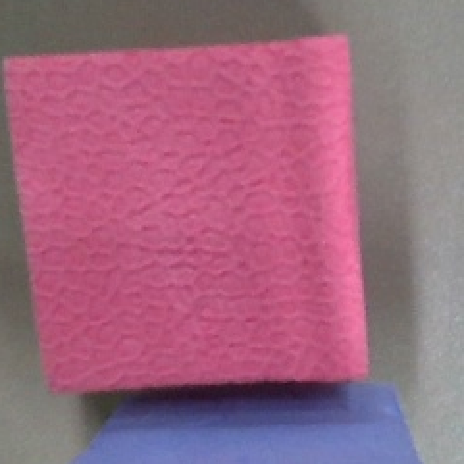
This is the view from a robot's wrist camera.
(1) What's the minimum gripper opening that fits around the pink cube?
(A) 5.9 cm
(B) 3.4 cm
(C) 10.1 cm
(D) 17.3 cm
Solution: (A) 5.9 cm
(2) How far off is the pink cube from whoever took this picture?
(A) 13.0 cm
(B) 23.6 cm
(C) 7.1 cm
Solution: (A) 13.0 cm
